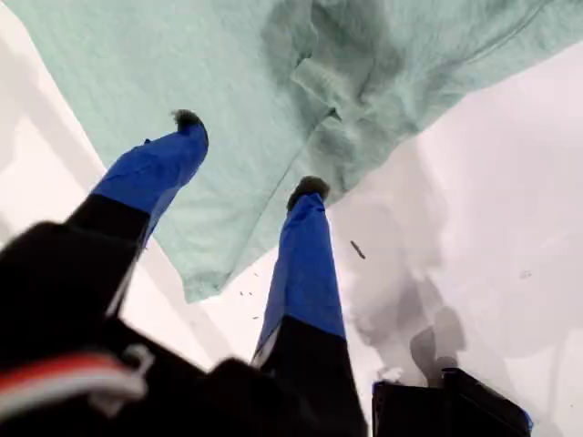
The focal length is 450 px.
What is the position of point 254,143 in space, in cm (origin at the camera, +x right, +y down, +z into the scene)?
(-2.3, -5.0, 29.6)

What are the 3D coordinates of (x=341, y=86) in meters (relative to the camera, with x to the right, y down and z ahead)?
(0.028, -0.072, 0.243)

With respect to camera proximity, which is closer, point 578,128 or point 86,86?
point 578,128

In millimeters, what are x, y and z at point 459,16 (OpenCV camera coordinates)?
(78, -93, 206)

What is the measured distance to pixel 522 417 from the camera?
0.318m

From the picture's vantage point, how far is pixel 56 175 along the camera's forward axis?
1.225 ft

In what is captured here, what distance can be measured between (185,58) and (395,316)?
22.7 cm

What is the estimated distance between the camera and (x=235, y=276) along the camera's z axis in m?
0.361

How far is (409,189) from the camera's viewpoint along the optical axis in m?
0.272

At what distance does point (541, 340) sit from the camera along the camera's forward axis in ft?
0.961

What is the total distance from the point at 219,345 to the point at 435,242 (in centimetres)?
22.2

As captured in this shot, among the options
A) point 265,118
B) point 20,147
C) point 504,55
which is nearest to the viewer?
point 504,55

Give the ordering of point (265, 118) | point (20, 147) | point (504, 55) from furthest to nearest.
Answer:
point (20, 147) > point (265, 118) > point (504, 55)

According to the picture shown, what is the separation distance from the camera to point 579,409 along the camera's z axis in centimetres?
31.0

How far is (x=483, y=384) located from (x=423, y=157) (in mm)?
180

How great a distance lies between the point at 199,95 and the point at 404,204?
15.0 centimetres

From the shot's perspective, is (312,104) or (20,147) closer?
(312,104)

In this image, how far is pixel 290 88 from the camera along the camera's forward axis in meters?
0.267

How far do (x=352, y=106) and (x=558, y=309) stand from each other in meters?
0.179

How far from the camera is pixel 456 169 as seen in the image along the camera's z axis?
0.838 feet

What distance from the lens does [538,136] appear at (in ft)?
0.760

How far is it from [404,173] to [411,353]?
146 mm
